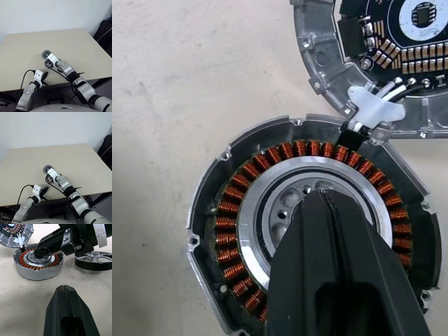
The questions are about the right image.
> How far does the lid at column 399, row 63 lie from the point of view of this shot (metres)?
0.101
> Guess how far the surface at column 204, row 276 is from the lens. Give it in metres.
0.089
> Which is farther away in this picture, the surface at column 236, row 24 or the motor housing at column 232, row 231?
surface at column 236, row 24
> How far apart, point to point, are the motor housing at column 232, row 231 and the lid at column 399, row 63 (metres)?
0.088
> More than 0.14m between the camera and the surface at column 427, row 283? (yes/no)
No
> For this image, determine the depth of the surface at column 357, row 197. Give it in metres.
0.111
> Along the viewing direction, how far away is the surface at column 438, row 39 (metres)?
0.091
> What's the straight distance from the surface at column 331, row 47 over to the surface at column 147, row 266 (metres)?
0.115
